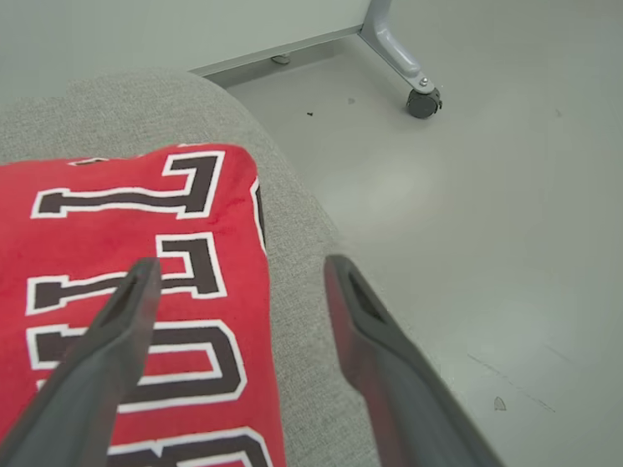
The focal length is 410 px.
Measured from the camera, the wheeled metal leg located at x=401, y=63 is 765 millimeters away.
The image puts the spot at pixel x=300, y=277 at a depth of 213 millimeters.
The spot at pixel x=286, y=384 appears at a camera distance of 180 millimeters.
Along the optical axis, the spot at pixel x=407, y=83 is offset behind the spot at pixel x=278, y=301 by 611 millimeters.
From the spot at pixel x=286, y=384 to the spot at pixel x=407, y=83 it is 742 millimeters.
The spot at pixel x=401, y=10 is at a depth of 909 millimeters.
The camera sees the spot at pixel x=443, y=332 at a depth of 579 millimeters.
